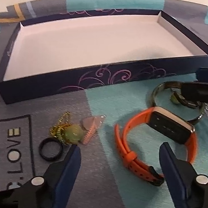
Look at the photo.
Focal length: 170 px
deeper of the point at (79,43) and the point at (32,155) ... The point at (79,43)
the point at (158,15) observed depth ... 330 mm
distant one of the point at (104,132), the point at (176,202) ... The point at (104,132)
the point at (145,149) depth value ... 146 mm
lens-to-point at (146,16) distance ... 328 mm
